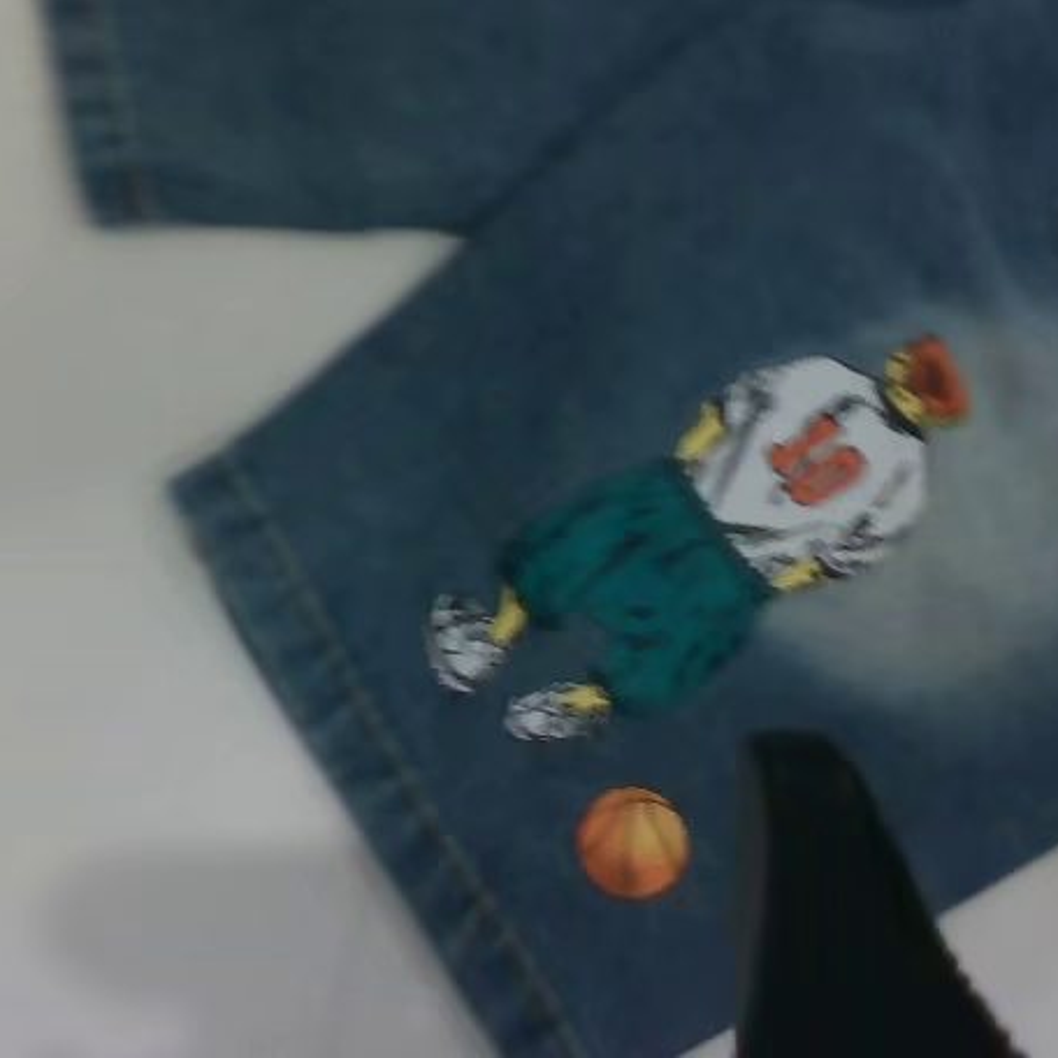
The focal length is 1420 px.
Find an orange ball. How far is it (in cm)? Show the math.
Pixel: (632, 831)
Opposite edges: (578, 844), (687, 844)
Size in pixels = 687 - 578 = 109 px
True size ~ 2.9 cm
Depth = focal length * true size / size in pixels = 1420 * 2.9 / 109 = 37.8 cm
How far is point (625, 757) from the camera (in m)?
0.374
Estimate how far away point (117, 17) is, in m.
0.407
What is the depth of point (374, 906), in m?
0.362
